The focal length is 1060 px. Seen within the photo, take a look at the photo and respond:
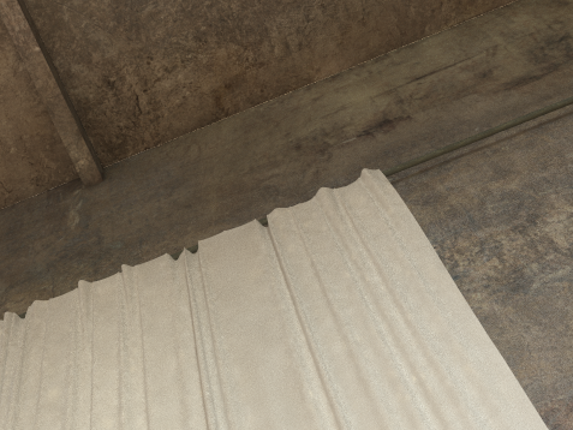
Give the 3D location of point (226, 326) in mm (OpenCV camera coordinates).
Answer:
(-390, 721, 6826)

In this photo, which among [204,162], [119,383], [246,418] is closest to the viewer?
[246,418]

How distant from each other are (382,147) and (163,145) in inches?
108

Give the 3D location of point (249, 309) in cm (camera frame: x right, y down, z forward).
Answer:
(-24, 62, 690)

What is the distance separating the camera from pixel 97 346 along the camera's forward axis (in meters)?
7.12

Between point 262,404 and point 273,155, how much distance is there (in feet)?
13.0

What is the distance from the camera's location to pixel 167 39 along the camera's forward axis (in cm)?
1038

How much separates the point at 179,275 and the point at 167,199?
1797 mm

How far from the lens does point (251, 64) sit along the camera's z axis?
1061cm

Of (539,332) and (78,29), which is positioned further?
(78,29)

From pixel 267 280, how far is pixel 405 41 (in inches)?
172

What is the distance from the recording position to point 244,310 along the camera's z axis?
6.90 m

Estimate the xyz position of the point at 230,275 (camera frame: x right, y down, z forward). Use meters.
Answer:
(-0.40, 0.43, 7.44)

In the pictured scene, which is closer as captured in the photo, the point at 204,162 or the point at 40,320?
the point at 40,320

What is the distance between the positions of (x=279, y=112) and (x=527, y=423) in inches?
229

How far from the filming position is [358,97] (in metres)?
10.0

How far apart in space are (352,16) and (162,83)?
1.95m

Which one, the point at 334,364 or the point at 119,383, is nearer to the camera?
the point at 334,364

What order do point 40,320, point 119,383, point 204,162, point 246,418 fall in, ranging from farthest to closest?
point 204,162 → point 40,320 → point 119,383 → point 246,418

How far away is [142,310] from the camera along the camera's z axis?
24.2 feet

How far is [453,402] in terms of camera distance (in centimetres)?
534

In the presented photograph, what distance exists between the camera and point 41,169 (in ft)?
35.1

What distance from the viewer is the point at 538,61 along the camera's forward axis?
9.27 meters
